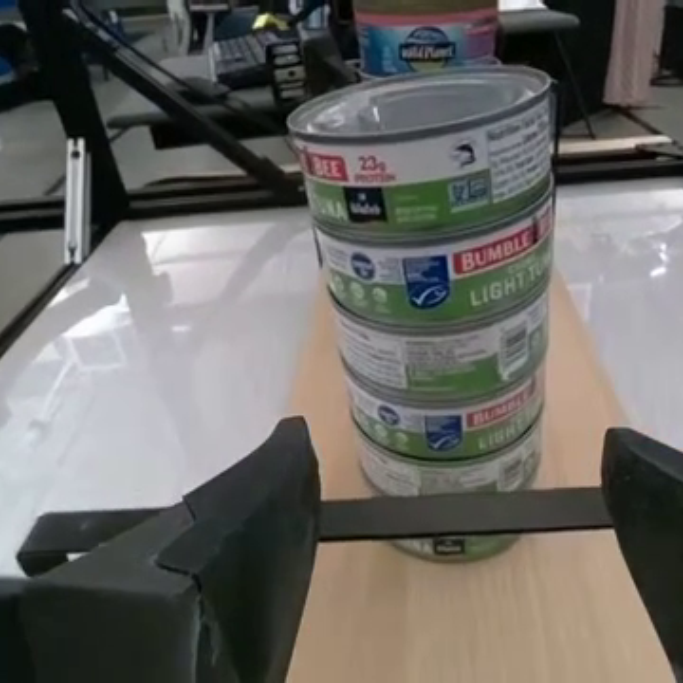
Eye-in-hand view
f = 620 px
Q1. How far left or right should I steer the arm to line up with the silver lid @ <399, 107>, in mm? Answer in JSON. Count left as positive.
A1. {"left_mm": 14}

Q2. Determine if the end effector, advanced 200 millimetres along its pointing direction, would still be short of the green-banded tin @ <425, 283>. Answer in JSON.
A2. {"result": false}

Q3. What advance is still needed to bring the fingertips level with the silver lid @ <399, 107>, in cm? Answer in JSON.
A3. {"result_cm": 13.2}

